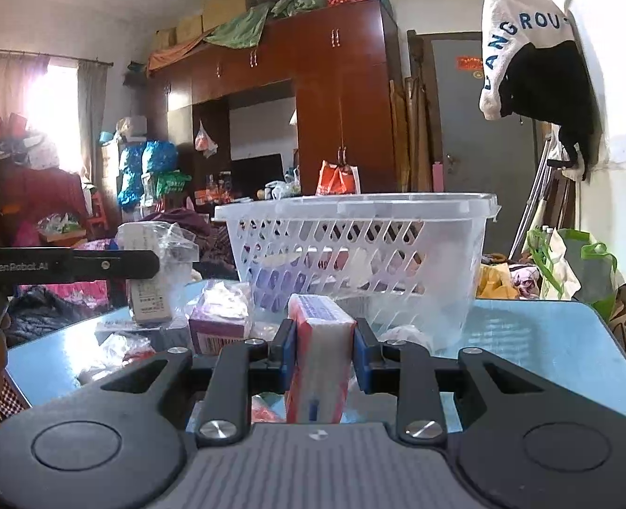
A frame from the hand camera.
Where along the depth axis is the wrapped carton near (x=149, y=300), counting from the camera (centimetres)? 21.9 centimetres.
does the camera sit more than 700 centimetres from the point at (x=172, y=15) No.
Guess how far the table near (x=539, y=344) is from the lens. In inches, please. 10.2 inches.
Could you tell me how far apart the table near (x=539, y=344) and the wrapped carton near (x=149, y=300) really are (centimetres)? 32.1 centimetres.
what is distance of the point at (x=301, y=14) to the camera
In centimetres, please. 243.5 centimetres.
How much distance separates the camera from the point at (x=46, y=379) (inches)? 9.5 inches.
